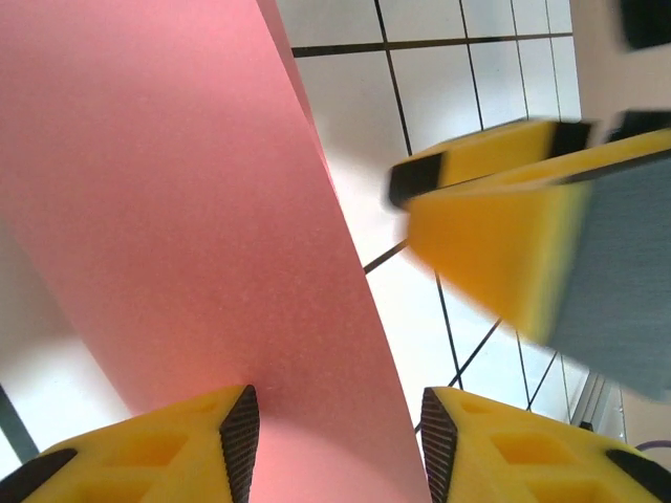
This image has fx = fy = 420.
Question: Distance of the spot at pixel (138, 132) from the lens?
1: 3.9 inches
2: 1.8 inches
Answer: 1

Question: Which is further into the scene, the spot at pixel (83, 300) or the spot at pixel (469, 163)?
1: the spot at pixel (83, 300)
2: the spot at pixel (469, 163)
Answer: 2

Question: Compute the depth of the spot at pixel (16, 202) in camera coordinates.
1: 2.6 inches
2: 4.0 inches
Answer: 2

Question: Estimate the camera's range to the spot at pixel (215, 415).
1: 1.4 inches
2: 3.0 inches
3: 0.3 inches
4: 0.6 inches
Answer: 2

